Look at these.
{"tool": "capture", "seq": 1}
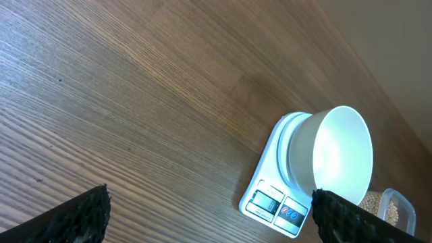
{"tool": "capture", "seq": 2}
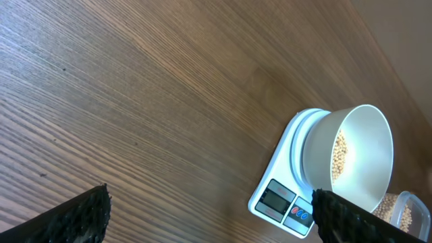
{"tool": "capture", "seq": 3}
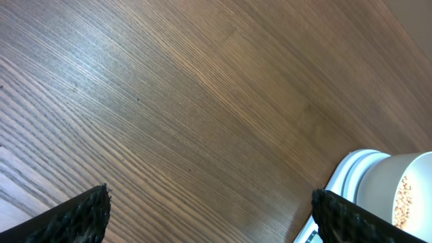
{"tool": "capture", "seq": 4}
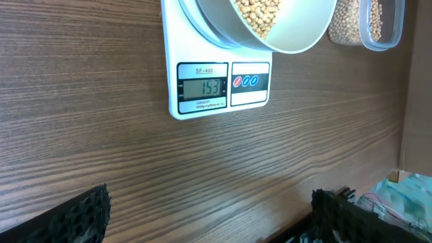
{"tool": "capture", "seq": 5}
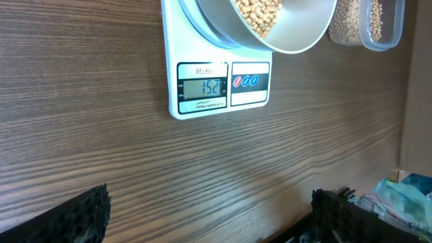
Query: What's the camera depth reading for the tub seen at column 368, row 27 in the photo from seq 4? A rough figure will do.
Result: About 346 mm.
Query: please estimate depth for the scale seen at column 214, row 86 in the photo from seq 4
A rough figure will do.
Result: About 255 mm.
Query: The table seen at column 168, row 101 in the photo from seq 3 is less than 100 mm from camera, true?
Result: No.
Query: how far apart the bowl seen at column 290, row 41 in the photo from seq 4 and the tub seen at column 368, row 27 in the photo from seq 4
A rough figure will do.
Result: About 216 mm.
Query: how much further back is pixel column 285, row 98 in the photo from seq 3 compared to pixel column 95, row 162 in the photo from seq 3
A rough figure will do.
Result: About 88 mm.
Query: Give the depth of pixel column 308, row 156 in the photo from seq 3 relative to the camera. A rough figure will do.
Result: About 345 mm.
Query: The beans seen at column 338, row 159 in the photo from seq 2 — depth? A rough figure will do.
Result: About 386 mm.
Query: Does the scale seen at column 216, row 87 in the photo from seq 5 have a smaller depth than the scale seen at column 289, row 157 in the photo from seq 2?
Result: Yes.
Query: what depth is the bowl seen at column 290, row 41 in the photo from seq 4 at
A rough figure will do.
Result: About 225 mm.
